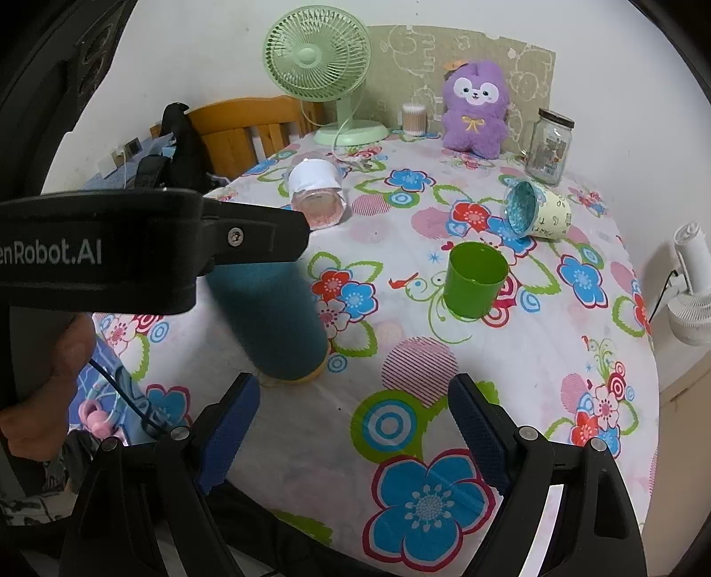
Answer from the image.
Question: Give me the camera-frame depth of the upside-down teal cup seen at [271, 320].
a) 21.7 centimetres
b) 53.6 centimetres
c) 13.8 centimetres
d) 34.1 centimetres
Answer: c) 13.8 centimetres

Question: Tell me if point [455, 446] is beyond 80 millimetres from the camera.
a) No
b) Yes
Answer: b) Yes

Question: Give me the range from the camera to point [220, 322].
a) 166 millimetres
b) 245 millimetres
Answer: b) 245 millimetres

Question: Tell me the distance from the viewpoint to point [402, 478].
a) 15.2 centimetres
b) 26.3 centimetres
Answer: a) 15.2 centimetres

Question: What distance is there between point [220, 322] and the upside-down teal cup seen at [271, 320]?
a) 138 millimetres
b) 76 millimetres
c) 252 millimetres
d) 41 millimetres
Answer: a) 138 millimetres

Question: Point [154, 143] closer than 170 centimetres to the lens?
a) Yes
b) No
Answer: a) Yes

